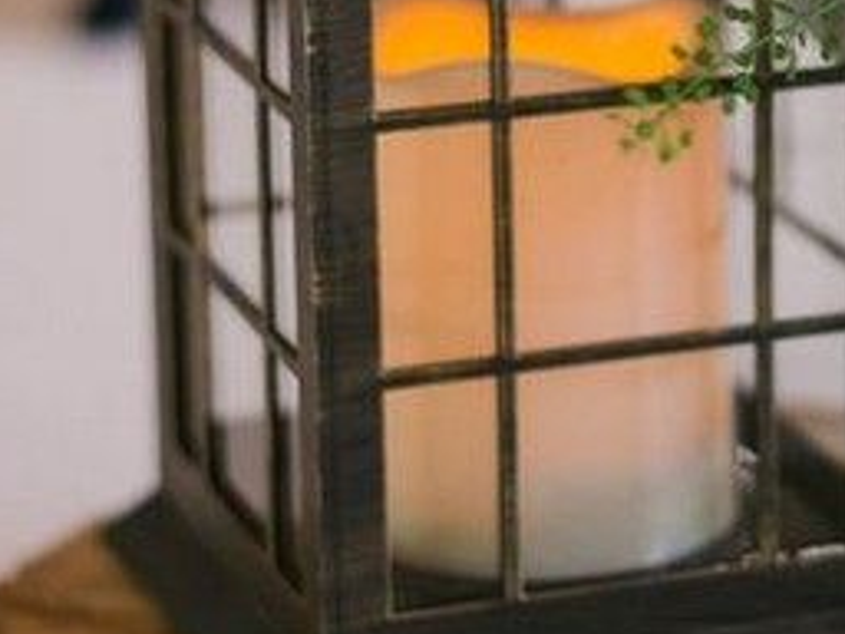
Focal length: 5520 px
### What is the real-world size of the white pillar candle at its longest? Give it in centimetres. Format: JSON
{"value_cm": 10.0}

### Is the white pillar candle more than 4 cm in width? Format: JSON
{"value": true}

